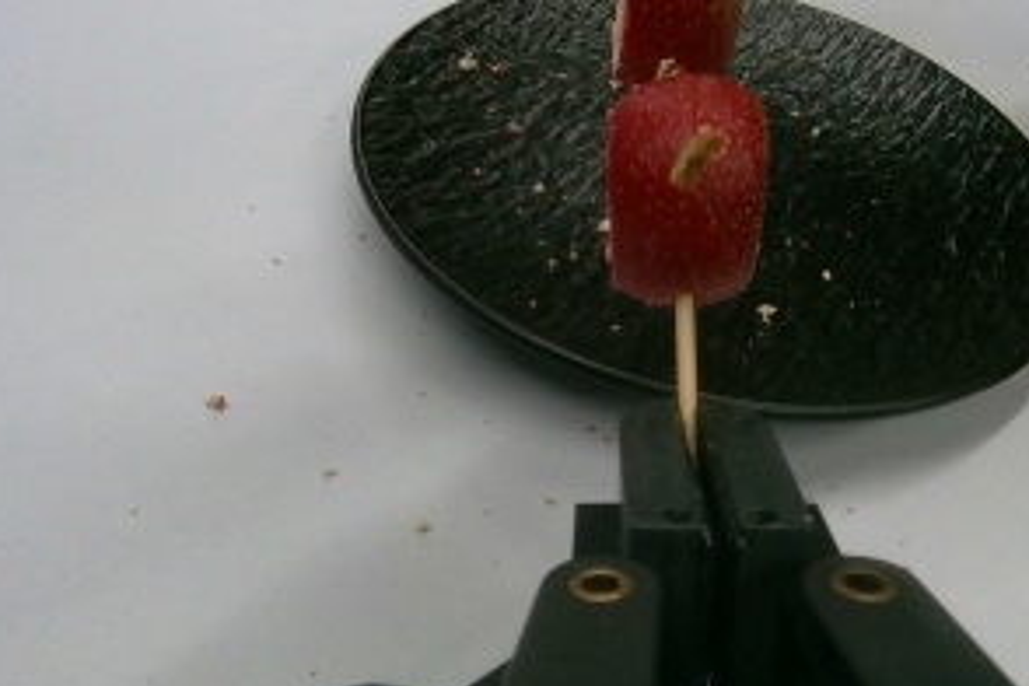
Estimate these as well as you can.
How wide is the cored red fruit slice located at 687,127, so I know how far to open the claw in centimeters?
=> 1.9 centimeters
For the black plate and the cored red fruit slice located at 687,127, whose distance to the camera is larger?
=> the black plate
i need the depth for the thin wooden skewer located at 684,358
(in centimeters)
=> 10.0 centimeters
